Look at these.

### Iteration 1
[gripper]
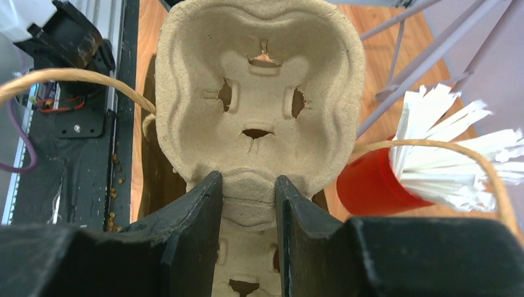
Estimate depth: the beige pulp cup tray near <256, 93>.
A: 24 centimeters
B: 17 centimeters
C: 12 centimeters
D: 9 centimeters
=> B
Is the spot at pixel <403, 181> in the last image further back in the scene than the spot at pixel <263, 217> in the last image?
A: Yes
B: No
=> A

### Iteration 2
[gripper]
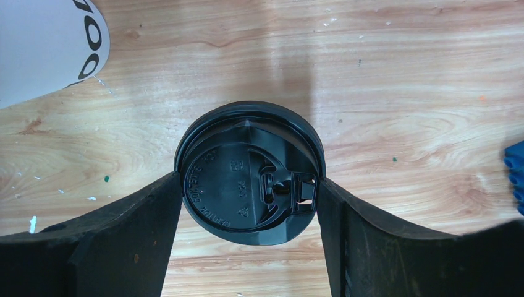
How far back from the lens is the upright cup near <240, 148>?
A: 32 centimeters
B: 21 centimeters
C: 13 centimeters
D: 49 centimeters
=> C
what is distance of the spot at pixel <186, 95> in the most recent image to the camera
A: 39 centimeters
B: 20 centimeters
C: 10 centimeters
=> B
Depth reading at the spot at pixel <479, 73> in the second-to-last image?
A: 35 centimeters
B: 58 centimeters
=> B

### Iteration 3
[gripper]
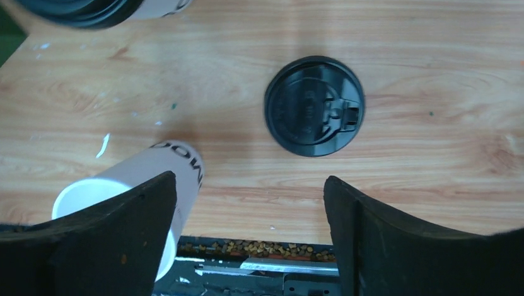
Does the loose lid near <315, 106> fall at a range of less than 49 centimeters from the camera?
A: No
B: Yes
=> B
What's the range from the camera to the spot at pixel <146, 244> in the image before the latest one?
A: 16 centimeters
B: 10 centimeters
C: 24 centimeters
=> B
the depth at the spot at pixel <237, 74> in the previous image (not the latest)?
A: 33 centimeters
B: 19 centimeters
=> B

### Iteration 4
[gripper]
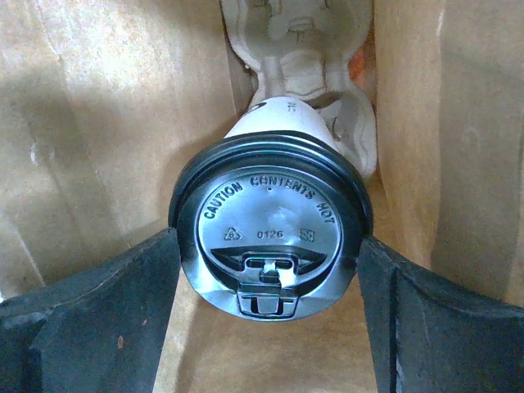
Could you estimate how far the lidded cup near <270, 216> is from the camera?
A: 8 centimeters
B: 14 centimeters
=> B
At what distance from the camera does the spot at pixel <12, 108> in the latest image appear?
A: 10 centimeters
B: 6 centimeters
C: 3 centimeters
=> A
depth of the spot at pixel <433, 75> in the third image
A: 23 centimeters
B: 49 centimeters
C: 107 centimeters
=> A
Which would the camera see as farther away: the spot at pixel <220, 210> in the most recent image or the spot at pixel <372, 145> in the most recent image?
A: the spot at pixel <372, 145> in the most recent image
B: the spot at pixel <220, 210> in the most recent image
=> A
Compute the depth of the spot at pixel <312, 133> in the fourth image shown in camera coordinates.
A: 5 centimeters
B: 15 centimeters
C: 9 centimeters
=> B
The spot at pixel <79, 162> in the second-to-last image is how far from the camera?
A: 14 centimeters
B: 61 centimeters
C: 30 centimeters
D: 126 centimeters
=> C
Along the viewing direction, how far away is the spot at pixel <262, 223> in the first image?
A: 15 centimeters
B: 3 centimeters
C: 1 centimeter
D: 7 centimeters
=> A
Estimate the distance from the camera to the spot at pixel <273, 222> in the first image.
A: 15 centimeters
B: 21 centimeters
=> A
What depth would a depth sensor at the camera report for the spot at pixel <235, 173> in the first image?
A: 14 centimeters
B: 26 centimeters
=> A
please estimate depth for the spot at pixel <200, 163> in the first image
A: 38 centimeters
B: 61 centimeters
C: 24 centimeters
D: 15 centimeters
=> D
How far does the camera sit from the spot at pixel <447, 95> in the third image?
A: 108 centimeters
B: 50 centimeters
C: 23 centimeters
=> C
